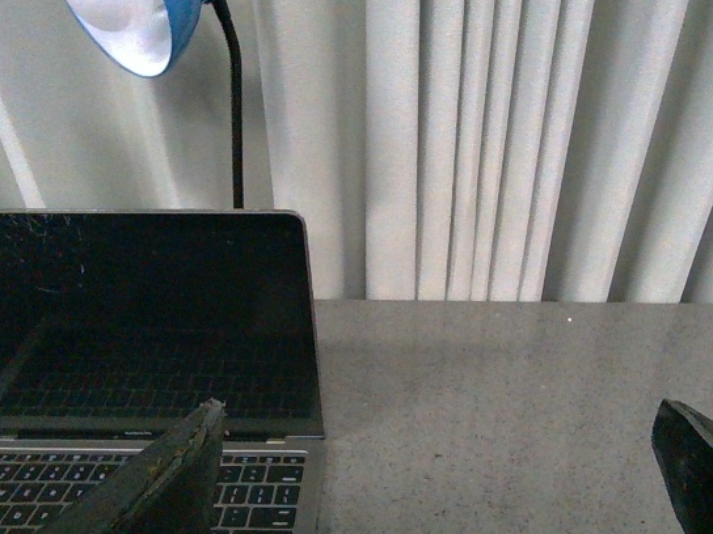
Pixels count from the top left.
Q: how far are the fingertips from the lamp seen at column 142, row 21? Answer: ~14.5 in.
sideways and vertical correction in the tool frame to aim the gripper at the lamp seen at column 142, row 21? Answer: Left 6.9 in, up 2.3 in.
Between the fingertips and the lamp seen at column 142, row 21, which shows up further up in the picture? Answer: The lamp seen at column 142, row 21.
